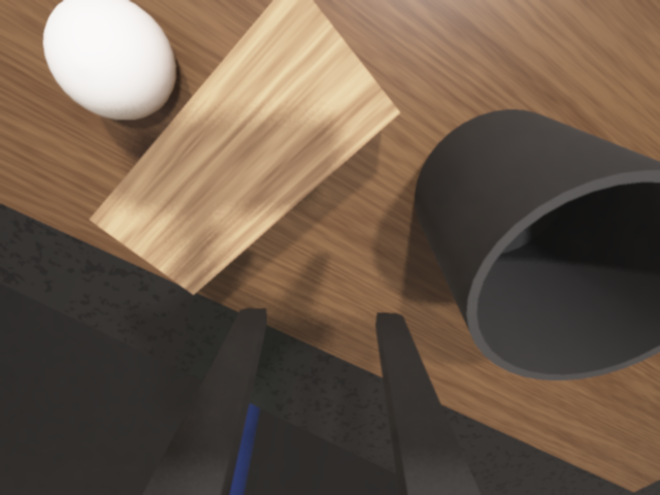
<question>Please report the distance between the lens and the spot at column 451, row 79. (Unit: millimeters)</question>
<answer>150 mm</answer>
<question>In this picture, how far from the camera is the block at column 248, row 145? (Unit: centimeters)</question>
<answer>12.5 cm</answer>
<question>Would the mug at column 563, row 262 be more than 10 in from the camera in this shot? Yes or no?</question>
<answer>No</answer>
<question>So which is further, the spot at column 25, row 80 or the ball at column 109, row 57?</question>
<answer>The spot at column 25, row 80</answer>
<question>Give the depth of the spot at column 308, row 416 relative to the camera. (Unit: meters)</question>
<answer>0.266 m</answer>
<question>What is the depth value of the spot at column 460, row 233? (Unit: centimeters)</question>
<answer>11.7 cm</answer>
